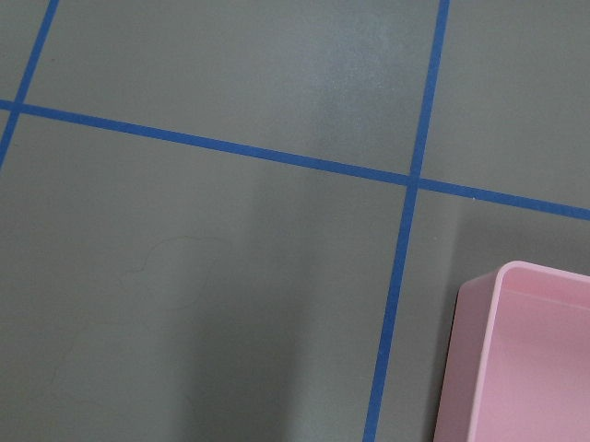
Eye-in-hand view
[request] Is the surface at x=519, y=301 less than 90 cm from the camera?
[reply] Yes
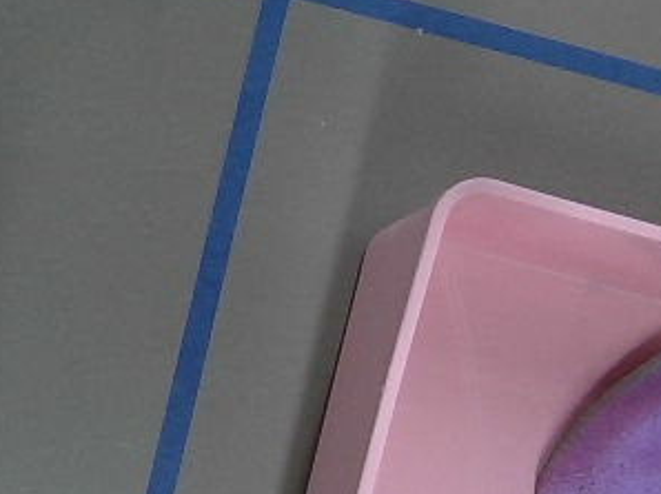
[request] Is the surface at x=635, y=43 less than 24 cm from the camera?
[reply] No
